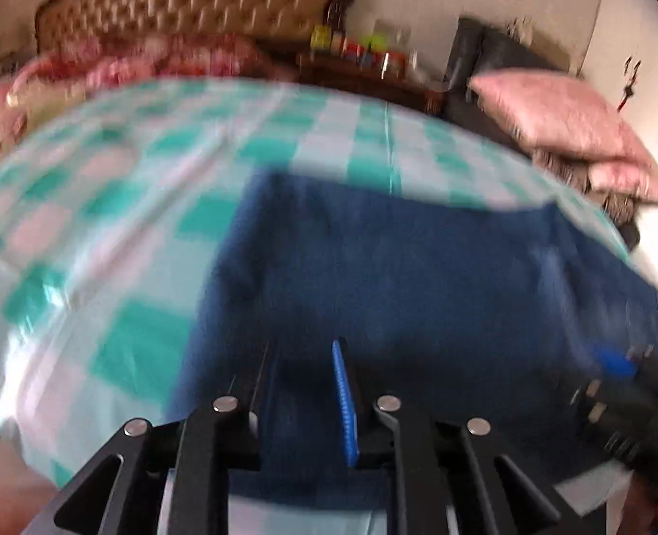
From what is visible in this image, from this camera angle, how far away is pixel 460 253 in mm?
200

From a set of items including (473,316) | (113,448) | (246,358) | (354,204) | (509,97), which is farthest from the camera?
(509,97)

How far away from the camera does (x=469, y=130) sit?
0.712 meters

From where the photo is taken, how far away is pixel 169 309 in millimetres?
152

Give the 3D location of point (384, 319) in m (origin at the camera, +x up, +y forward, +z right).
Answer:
(-0.028, 0.157, 0.030)

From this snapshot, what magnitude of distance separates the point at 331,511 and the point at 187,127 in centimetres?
40.6

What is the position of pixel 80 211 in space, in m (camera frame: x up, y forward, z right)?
(0.053, 0.190, -0.218)

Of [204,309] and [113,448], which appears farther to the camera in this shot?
[204,309]

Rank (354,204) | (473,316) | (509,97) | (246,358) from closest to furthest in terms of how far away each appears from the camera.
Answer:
1. (246,358)
2. (473,316)
3. (354,204)
4. (509,97)

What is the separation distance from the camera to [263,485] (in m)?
0.099

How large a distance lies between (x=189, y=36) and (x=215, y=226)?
1.230m

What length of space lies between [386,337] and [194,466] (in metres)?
0.118

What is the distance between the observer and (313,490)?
102mm

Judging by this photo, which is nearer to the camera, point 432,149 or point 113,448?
point 113,448

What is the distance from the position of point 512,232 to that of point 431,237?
0.378 feet

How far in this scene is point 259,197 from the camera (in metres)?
0.197

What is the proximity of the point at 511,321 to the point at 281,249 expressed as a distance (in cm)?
16.2

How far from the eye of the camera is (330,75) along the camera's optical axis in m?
0.871

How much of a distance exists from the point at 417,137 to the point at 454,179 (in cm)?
12.0

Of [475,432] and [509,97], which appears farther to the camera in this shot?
[509,97]

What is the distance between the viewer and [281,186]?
0.205 meters

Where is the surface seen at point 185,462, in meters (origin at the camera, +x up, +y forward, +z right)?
(-0.043, 0.049, -0.031)

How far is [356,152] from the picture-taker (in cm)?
32.9
